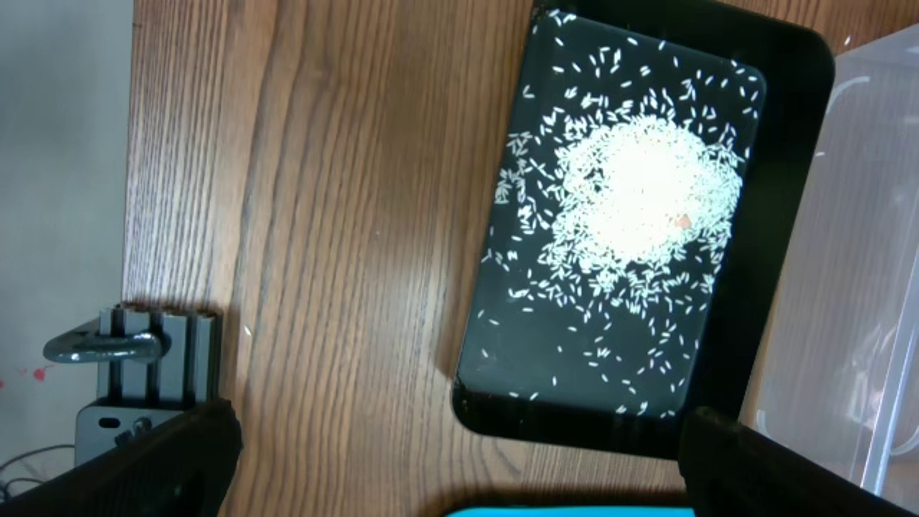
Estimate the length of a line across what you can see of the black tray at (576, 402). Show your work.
True size ≈ 18.4 cm
Edges: (495, 195), (782, 257)
Apparent size = √((782 − 495)² + (257 − 195)²) = 294 px
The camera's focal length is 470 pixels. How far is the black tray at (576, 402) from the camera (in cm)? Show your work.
Depth = focal length × true size ÷ apparent size = 470 × 18.4 ÷ 294 = 29.4 cm
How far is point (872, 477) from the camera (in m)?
0.363
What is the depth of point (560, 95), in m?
0.291
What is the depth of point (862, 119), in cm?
32.2
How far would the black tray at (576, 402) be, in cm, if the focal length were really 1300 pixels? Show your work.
Depth = focal length × true size ÷ apparent size = 1300 × 18.4 ÷ 294 = 81.4 cm
